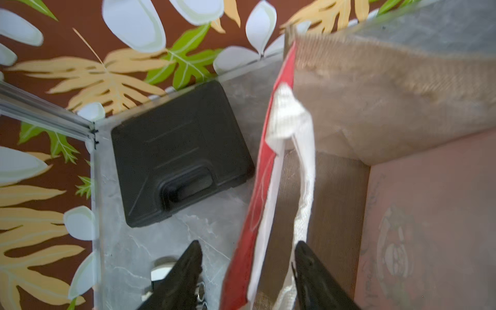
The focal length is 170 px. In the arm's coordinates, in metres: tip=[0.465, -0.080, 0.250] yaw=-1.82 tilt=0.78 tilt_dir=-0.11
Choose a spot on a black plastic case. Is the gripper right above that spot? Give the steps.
Black plastic case: pixel (181, 152)
Spot straight below the gripper: (265, 223)
Error right in the picture ≈ -0.137 m
Error up in the picture ≈ 0.112 m
Picture right, in the arm's axes = (cos(yaw), sin(yaw)) = (cos(-1.82), sin(-1.82)) = (-0.247, -0.969)
Picture up, in the arm's axes = (-sin(yaw), cos(yaw)) = (0.969, -0.247)
Move = error right × picture right + error up × picture up = -0.137 × (-0.247, -0.969) + 0.112 × (0.969, -0.247) = (0.142, 0.105) m
New position = tip + move = (0.465, -0.080) + (0.142, 0.105) = (0.607, 0.025) m
Distance to move = √(0.142² + 0.105²) = 0.177 m
Lined up (within 0.02 m)? 0.177 ≥ 0.02, so no
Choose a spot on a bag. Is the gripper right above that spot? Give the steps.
Bag: pixel (386, 101)
Spot straight below the gripper: (265, 223)
Error right in the picture ≈ 0.120 m
Error up in the picture ≈ 0.106 m
Picture right, in the arm's axes = (cos(yaw), sin(yaw)) = (cos(-1.82), sin(-1.82)) = (-0.247, -0.969)
Picture up, in the arm's axes = (-sin(yaw), cos(yaw)) = (0.969, -0.247)
Move = error right × picture right + error up × picture up = 0.120 × (-0.247, -0.969) + 0.106 × (0.969, -0.247) = (0.073, -0.142) m
New position = tip + move = (0.465, -0.080) + (0.073, -0.142) = (0.538, -0.222) m
Distance to move = √(0.073² + (-0.142)²) = 0.160 m
Lined up (within 0.02 m)? 0.160 ≥ 0.02, so no
